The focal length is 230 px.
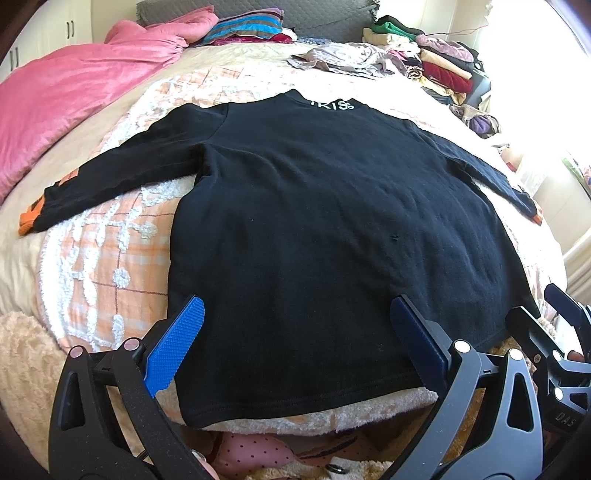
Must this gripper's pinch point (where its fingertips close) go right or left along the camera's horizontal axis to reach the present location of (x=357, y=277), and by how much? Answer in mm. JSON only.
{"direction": "right", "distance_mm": 48}

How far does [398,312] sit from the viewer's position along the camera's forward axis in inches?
3.92

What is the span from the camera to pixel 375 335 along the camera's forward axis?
0.503 ft

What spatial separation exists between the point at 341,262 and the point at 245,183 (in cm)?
11.5

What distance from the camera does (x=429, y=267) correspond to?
0.182 m

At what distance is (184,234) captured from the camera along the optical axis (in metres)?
0.159

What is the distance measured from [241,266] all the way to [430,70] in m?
1.944

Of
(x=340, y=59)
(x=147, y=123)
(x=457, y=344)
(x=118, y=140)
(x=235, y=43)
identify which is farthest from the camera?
(x=235, y=43)

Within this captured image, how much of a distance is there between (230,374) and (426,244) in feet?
0.650

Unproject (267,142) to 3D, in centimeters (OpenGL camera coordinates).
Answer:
(-3.4, 11.6, -26.6)

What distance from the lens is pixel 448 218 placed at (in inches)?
8.77

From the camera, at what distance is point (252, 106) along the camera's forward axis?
32.3 cm

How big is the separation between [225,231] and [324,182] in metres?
0.107

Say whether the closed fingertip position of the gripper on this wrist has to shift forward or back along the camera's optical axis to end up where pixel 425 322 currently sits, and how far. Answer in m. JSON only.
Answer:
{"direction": "back", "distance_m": 0.050}

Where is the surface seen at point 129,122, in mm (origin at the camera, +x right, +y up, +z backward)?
(-318, 217, -310)

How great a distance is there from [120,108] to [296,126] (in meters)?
0.504

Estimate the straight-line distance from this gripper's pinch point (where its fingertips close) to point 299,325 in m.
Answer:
0.034

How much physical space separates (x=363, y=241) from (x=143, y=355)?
0.168m

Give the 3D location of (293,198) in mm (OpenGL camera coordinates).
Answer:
(-1, 32, -197)

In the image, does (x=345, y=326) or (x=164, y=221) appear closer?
(x=345, y=326)

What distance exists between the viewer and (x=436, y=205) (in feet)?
0.756

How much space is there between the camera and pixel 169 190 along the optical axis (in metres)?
0.212

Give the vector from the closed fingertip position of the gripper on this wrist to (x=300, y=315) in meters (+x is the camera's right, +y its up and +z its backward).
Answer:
(0.004, -0.021, -0.023)

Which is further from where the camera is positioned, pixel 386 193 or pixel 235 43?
pixel 235 43

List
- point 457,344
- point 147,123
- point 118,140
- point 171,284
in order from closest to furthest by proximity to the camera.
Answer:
point 457,344, point 171,284, point 118,140, point 147,123

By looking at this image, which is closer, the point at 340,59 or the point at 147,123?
the point at 147,123

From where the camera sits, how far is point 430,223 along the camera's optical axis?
0.205 m
